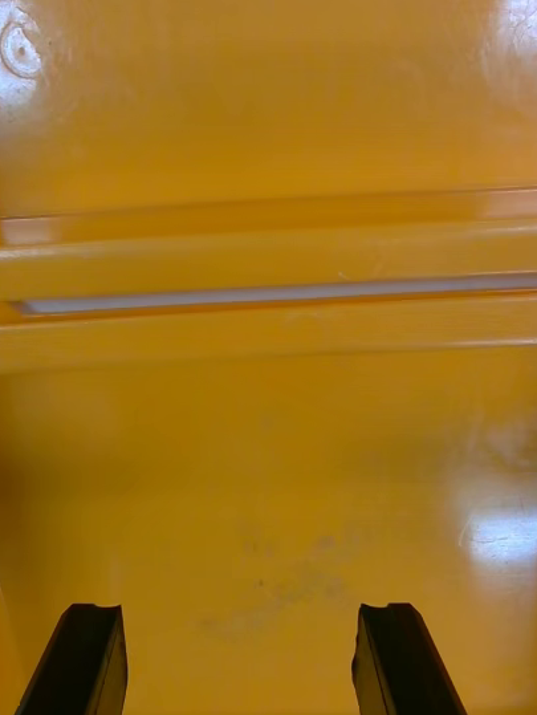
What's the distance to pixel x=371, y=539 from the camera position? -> I'd say 24.8 cm.
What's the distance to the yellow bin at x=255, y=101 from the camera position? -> I'd say 18.6 cm.
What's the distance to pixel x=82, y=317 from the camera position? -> I'd say 14.5 cm.
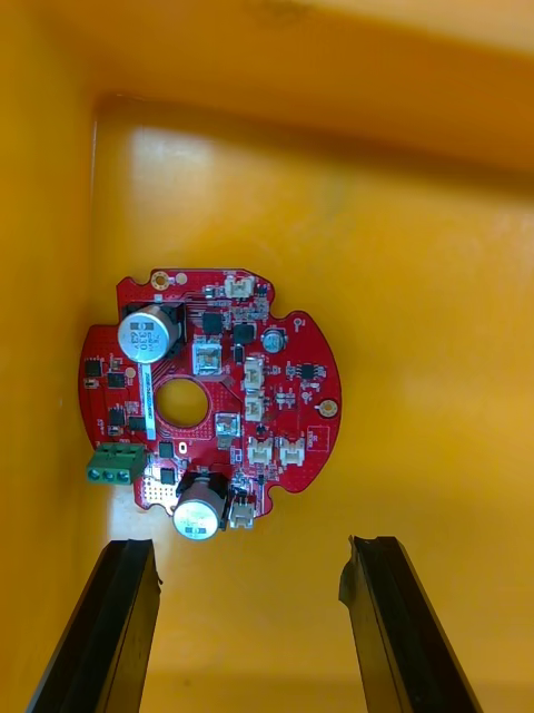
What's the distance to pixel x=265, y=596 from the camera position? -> I'd say 18.4 cm.
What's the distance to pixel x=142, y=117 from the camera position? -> I'd say 13.4 cm.
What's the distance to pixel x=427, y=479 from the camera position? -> I'd say 17.5 cm.
